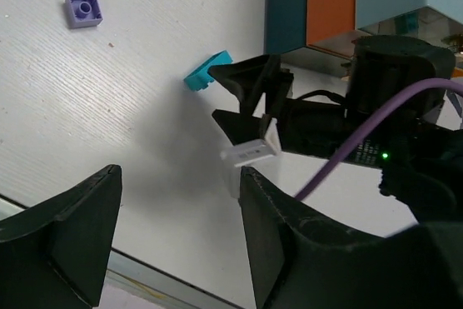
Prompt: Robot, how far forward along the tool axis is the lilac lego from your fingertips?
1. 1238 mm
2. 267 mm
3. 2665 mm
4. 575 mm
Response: 2. 267 mm

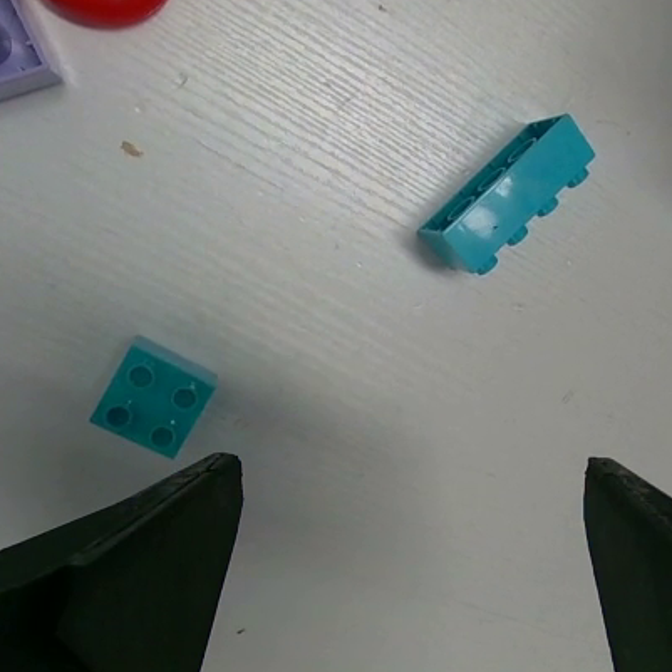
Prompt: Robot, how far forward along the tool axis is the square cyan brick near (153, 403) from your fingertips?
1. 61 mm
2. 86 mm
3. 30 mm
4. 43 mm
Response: 1. 61 mm

